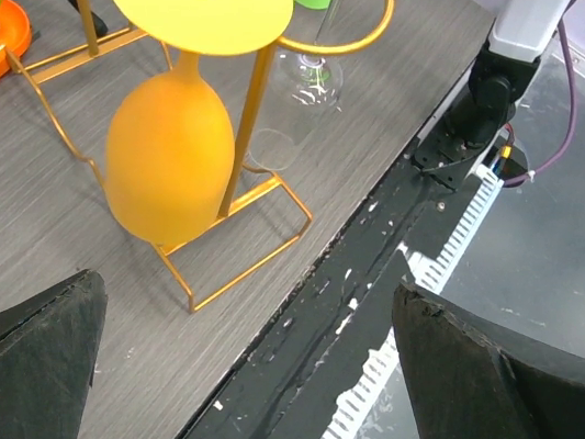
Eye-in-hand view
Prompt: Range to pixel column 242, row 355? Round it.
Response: 18 inches.

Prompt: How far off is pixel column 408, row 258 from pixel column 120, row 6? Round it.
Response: 18 inches.

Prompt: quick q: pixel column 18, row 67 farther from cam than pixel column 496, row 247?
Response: No.

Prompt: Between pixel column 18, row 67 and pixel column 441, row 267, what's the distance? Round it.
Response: 21 inches.

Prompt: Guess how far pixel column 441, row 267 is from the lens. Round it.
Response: 22 inches.

